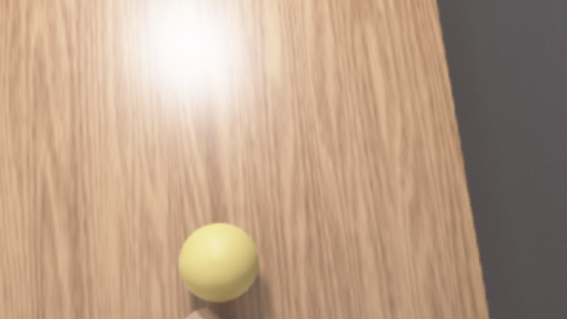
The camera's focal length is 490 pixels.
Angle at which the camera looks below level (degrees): 74°
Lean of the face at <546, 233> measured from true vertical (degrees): 0°
